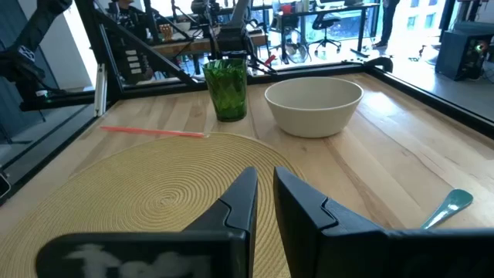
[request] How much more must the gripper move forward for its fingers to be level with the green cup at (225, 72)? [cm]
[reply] 37.5cm.
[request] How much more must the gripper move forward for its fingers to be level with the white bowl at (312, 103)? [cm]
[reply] 41.0cm.
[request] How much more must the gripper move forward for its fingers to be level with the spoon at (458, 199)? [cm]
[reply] 14.2cm.
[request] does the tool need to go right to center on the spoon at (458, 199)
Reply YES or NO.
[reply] YES.
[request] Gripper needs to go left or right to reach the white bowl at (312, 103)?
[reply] Right.
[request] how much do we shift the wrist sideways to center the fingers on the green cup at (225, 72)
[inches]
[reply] Left 1.9in.
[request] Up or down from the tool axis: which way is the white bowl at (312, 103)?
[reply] Down.
